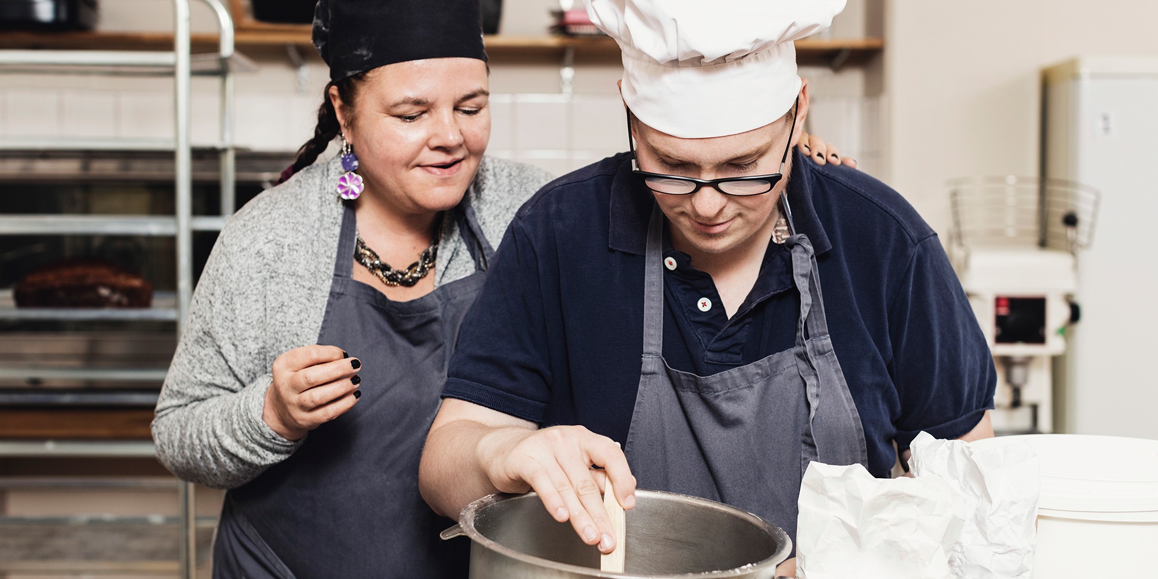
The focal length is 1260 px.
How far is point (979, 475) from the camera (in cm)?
89.3
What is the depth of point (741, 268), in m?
1.26
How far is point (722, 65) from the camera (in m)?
1.09
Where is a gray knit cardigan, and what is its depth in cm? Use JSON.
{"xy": [281, 314], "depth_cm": 141.1}
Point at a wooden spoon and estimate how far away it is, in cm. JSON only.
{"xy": [617, 529], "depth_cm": 94.6}
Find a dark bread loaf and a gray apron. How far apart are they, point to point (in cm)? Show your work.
Dark bread loaf: pixel (82, 286), depth ≈ 237.4 cm
Gray apron: pixel (742, 409), depth ≈ 118.9 cm
Difference in the image plane ≈ 109.9 cm
Depth difference = 237.4 − 118.9 = 118.5 cm
Straight-line distance = √(difference in the image plane² + depth difference²) = √(109.9² + 118.5²) = 161.6 cm
